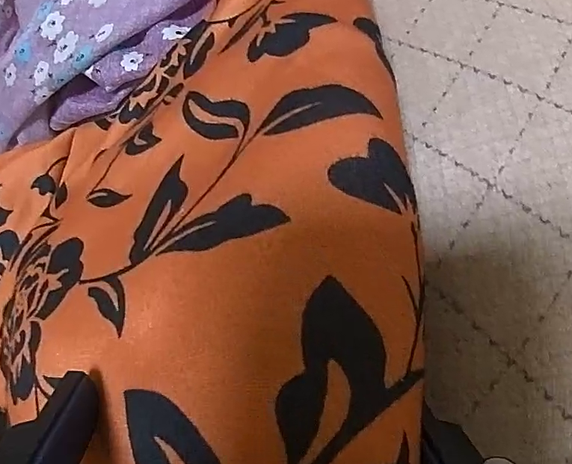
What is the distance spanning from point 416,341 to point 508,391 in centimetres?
3.5

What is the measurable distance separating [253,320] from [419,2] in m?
0.164

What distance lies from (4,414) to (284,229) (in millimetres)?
161

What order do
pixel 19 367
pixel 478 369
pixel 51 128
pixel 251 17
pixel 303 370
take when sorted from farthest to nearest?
pixel 51 128 > pixel 251 17 > pixel 19 367 > pixel 478 369 > pixel 303 370

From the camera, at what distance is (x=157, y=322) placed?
0.338 ft

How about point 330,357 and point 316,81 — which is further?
point 316,81

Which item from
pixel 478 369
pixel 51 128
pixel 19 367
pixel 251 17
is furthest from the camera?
pixel 51 128

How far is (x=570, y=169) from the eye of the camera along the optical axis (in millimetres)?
113

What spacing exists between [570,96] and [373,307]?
0.096 m

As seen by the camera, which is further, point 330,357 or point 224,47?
point 224,47

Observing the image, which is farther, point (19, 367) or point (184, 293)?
point (19, 367)

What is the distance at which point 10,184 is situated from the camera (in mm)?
220

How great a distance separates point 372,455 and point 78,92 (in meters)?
0.374

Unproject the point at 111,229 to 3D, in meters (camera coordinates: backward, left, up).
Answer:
(-0.145, 0.057, 0.001)

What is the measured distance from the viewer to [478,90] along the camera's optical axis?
0.473 feet

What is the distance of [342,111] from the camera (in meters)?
0.117

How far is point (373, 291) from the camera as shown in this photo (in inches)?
3.67

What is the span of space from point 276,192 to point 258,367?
41 mm

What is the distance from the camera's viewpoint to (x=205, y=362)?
91 mm

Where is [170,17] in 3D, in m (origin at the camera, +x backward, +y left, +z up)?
(-0.315, 0.082, 0.163)

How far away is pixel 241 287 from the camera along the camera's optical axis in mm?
96

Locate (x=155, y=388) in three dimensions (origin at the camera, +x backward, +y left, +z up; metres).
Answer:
(-0.094, 0.028, -0.034)

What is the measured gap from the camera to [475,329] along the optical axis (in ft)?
0.378
